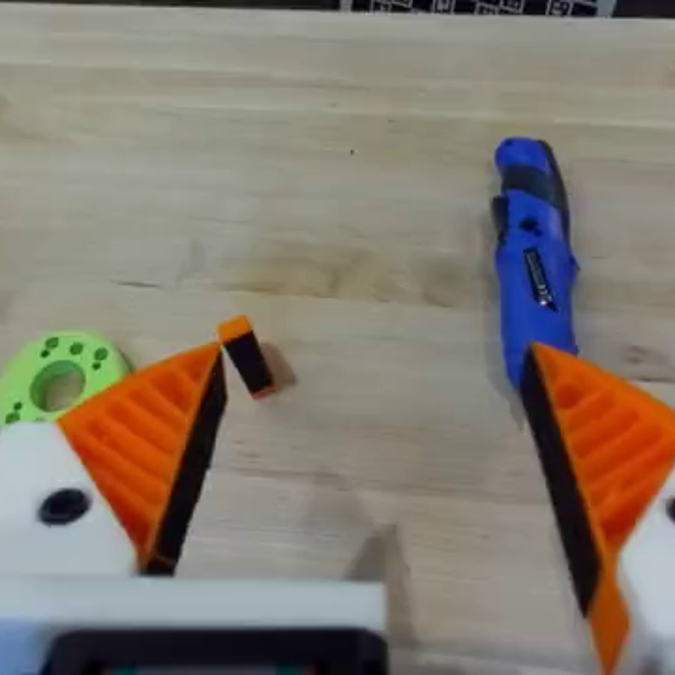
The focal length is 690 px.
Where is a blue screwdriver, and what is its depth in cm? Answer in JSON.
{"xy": [531, 216], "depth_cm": 48.2}
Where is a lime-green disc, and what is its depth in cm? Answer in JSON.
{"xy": [70, 349], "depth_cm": 48.3}
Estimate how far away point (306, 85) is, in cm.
61.2
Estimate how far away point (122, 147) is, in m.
0.592
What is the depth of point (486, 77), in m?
0.601
